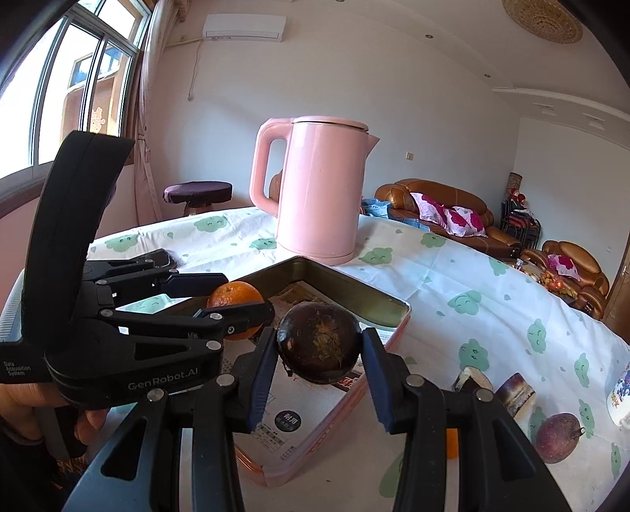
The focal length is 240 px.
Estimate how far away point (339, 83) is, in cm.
196.2
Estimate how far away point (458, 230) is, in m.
2.25
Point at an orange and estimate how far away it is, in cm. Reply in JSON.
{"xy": [237, 292], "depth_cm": 16.8}
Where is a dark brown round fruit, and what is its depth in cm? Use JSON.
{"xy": [318, 336], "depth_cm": 10.7}
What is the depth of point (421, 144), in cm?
251.0
